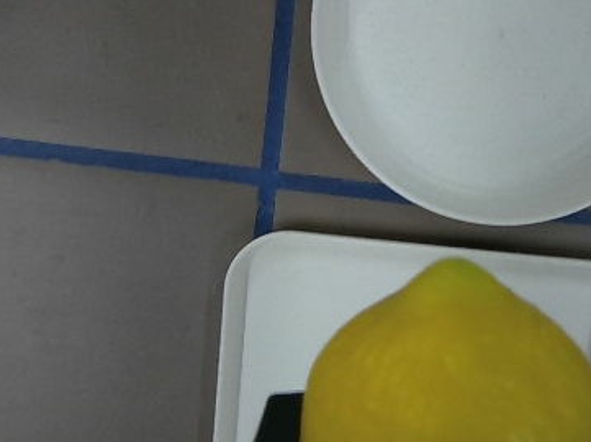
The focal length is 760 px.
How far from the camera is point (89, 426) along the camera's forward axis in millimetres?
469

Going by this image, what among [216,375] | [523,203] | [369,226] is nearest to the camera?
[523,203]

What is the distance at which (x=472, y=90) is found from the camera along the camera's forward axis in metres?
0.399

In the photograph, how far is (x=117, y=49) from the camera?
0.416 m

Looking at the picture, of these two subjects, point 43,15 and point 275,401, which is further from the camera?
point 43,15

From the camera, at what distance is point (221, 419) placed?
17.97 inches

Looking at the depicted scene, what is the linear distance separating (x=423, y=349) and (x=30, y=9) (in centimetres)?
35.8

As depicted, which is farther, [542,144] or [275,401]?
[542,144]

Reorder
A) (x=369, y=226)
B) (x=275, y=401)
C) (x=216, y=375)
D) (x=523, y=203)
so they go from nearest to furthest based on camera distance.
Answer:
(x=275, y=401)
(x=523, y=203)
(x=369, y=226)
(x=216, y=375)

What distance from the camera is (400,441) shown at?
0.121 metres

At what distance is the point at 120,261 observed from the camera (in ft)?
1.456

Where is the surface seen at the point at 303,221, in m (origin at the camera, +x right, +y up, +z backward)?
(0.005, 0.000, -0.429)

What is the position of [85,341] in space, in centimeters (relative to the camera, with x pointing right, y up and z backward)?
(-11.8, -6.7, -45.7)

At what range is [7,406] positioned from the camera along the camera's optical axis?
47.1 centimetres

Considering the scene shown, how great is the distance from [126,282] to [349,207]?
132mm

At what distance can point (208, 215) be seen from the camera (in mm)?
433

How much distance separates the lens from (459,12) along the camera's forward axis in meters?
0.390

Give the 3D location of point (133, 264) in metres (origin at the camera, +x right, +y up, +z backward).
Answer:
(-0.090, -0.024, -0.444)

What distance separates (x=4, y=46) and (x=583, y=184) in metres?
0.319

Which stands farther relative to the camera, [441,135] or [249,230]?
[249,230]

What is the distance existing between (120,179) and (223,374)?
124 mm

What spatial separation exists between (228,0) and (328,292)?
16.9 centimetres

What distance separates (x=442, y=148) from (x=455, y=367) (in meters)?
0.296
